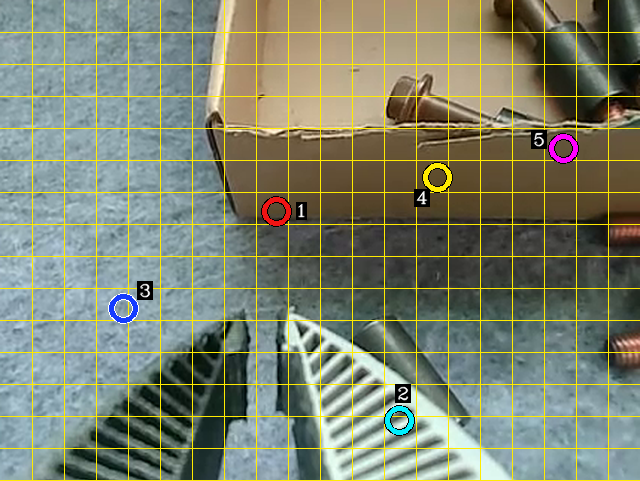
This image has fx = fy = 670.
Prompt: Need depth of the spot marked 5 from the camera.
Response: Along the camera's viewing axis, the spot marked 5 is 0.18 m out.

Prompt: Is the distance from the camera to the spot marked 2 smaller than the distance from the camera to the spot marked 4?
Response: yep

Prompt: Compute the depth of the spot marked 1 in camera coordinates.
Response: From the lens, the spot marked 1 is about 0.22 m away.

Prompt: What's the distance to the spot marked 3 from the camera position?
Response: Along the camera's viewing axis, the spot marked 3 is 0.21 m out.

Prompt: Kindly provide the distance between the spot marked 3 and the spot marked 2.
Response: Measured in 3D, the distance from the spot marked 3 to the spot marked 2 is 0.13 m.

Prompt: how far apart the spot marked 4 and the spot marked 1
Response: From the spot marked 4 to the spot marked 1 it is 0.05 m.

